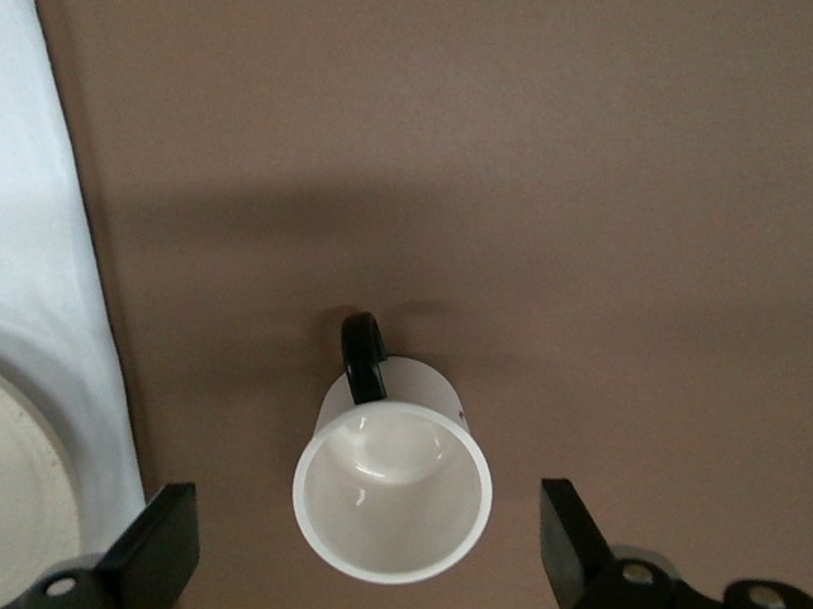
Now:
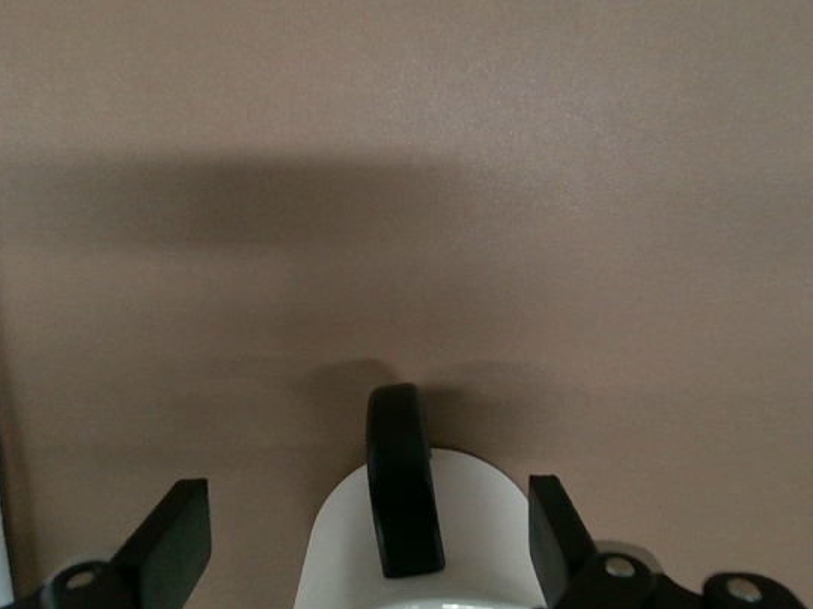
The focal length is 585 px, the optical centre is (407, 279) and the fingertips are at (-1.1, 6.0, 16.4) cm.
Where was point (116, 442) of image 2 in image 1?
[194, 372]
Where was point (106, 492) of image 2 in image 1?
[191, 405]
